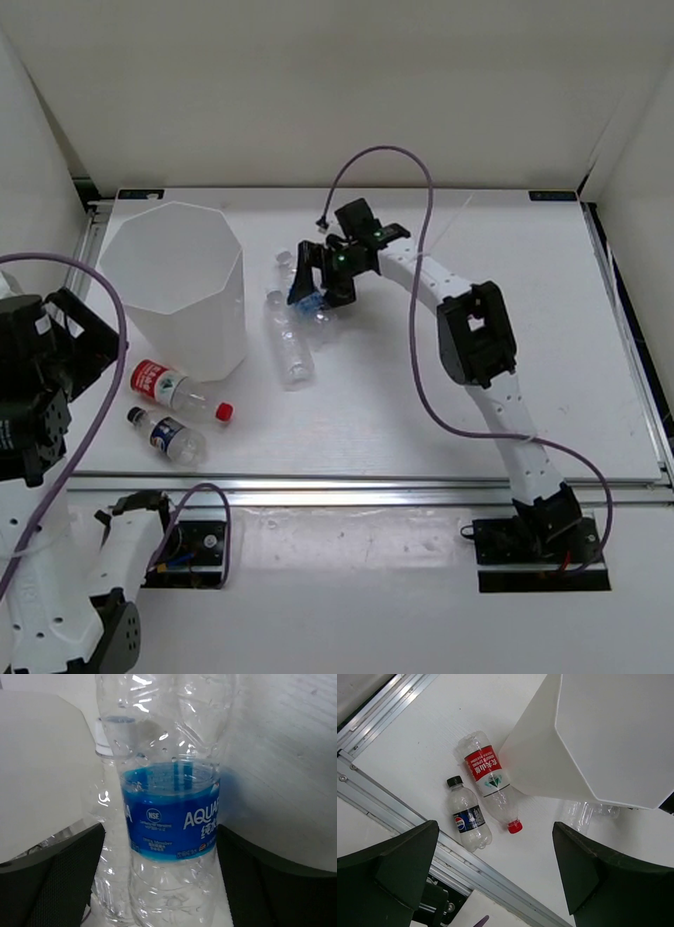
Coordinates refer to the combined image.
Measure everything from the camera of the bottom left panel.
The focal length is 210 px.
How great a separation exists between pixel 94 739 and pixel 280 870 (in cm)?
22.2

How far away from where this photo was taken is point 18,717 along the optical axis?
184mm

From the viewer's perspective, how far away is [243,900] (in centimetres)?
9.6

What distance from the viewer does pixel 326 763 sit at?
0.313 feet

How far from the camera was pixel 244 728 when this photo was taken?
11.5 centimetres

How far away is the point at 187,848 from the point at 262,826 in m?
0.054

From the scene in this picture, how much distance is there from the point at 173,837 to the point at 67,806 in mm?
164

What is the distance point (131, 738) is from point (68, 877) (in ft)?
0.373

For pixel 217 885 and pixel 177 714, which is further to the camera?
pixel 217 885

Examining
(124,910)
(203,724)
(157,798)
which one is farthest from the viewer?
(124,910)

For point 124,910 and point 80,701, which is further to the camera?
point 124,910

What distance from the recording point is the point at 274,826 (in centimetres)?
12.4

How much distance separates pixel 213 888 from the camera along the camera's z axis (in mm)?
181

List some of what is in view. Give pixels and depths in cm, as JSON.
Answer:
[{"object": "blue-labelled bottle", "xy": [168, 816], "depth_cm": 10.1}]

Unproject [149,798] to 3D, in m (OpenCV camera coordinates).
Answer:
(-0.009, -0.003, 0.101)

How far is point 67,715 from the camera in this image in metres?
0.218

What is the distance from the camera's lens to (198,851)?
115 mm

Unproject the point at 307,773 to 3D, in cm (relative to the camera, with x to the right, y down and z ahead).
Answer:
(7.0, -1.5, 10.2)
